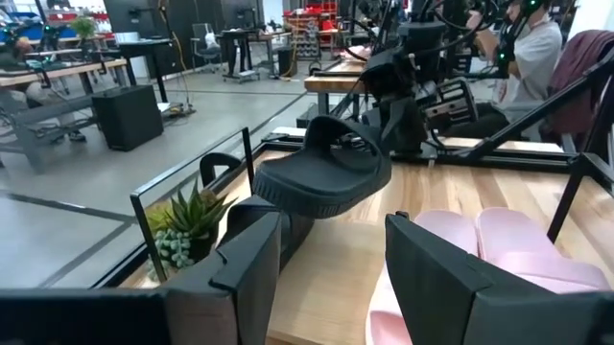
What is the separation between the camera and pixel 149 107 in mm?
3533

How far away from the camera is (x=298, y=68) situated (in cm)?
583.7

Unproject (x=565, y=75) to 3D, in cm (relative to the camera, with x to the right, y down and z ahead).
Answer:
(141.1, -55.1, 168.9)

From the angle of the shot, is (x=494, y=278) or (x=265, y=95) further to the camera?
(x=265, y=95)

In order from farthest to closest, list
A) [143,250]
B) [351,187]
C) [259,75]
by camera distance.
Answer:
[259,75] → [143,250] → [351,187]

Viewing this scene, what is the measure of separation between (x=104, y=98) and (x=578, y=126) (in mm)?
3909

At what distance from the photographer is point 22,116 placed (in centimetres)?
286.4

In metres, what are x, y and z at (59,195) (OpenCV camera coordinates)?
(-2.095, 0.166, 2.584)

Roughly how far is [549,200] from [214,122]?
4.061 metres

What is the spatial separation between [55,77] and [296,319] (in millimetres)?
3699

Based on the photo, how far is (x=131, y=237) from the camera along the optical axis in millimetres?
2031

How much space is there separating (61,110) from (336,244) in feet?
12.666

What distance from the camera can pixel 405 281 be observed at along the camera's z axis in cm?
8.8

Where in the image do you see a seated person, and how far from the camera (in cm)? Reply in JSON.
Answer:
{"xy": [526, 48], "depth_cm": 162.9}

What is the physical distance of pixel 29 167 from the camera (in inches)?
122.43

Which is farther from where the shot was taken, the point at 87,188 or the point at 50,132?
the point at 50,132

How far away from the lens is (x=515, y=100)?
1.795 metres

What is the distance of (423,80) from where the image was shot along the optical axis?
0.404 metres
